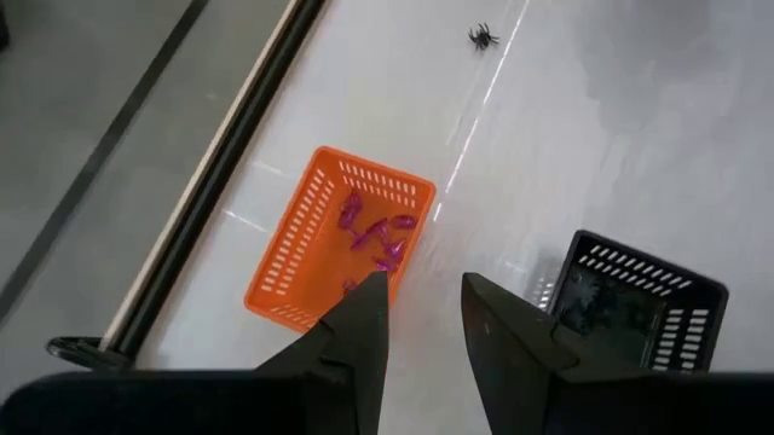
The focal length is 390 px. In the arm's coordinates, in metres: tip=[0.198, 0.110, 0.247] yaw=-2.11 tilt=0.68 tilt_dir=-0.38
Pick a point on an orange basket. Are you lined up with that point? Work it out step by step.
Orange basket: at (310, 261)
Where the gripper would land if lowered vertically: (441, 332)
Offset right in the picture ≈ -0.122 m
Offset up in the picture ≈ 0.067 m
Picture right, in the arm's axes = (cos(yaw), sin(yaw)) = (cos(-2.11), sin(-2.11)) = (-0.513, -0.858)
Picture up, in the arm's axes = (-sin(yaw), cos(yaw)) = (0.858, -0.513)
Move = offset right × picture right + offset up × picture up = -0.122 × (-0.513, -0.858) + 0.067 × (0.858, -0.513) = (0.120, 0.070) m
New position = tip + move = (0.198, 0.110) + (0.120, 0.070) = (0.318, 0.180) m
Distance to move = √(0.120² + 0.070²) = 0.139 m
Lined up (within 0.02 m)? 0.139 ≥ 0.02, so no
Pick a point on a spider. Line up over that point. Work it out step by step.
Spider: at (481, 38)
Where the gripper would land if lowered vertically: (441, 332)
Offset right in the picture ≈ 0.058 m
Offset up in the picture ≈ 0.308 m
Picture right, in the arm's axes = (cos(yaw), sin(yaw)) = (cos(-2.11), sin(-2.11)) = (-0.513, -0.858)
Picture up, in the arm's axes = (-sin(yaw), cos(yaw)) = (0.858, -0.513)
Move = offset right × picture right + offset up × picture up = 0.058 × (-0.513, -0.858) + 0.308 × (0.858, -0.513) = (0.235, -0.208) m
New position = tip + move = (0.198, 0.110) + (0.235, -0.208) = (0.433, -0.098) m
Distance to move = √(0.235² + (-0.208)²) = 0.314 m
Already lined up (within 0.02 m)? 0.314 ≥ 0.02, so no
